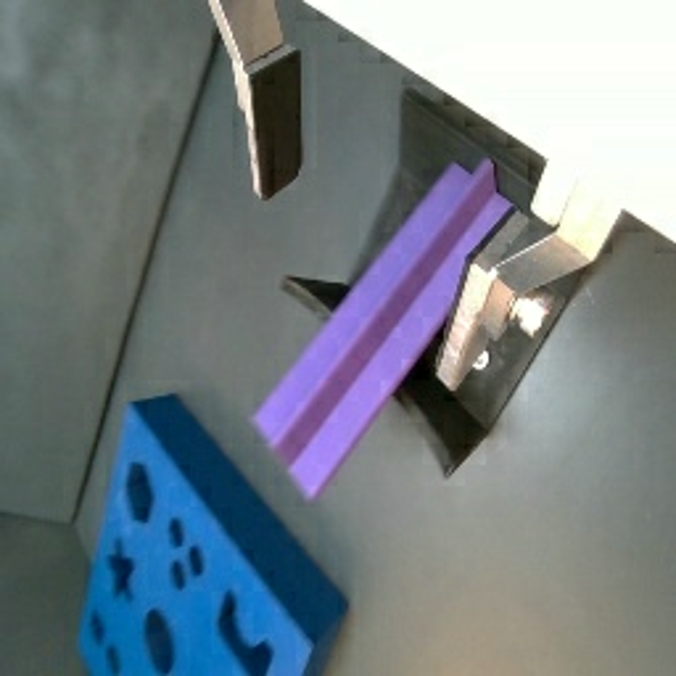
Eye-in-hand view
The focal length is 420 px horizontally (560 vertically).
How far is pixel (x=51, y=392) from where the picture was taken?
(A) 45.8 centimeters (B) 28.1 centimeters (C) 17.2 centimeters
A
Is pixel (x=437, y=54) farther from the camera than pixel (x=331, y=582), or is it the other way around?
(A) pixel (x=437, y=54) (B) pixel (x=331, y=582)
B
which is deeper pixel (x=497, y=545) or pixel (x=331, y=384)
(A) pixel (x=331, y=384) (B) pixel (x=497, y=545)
B
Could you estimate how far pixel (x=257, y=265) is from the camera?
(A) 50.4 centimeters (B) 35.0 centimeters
B
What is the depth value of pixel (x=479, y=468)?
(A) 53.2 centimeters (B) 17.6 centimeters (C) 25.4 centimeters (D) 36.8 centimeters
C
